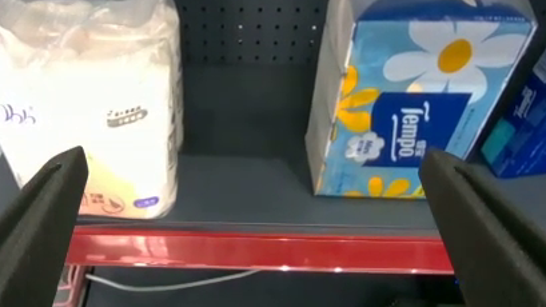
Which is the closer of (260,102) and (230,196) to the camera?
(230,196)

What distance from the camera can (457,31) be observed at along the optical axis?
354 mm

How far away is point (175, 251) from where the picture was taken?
0.431 m

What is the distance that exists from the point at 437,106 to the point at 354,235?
0.477ft

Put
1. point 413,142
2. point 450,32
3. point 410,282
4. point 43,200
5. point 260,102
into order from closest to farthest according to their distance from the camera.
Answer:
point 43,200 → point 450,32 → point 413,142 → point 260,102 → point 410,282

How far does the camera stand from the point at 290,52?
642 mm

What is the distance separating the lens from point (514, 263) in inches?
3.58

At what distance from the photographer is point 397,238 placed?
455mm

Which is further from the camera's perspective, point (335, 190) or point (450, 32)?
point (335, 190)

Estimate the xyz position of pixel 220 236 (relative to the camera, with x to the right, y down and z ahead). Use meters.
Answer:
(-0.052, 0.084, 0.433)

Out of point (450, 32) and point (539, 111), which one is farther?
point (539, 111)

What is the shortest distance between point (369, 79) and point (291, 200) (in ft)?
0.519

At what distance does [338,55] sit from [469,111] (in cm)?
12.6

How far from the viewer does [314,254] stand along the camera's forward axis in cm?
44.8

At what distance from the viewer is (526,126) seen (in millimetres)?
488

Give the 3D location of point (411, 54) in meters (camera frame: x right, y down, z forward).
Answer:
(0.106, -0.077, 0.362)

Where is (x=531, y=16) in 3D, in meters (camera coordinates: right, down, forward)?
(0.192, -0.102, 0.361)

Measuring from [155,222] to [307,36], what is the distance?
34.6 centimetres

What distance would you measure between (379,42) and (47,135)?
280 mm

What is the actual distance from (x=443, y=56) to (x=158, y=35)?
235mm

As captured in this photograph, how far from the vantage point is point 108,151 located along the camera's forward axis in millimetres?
368

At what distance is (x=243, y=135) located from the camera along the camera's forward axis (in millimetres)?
536

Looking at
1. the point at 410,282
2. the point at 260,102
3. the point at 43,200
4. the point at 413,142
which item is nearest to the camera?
the point at 43,200
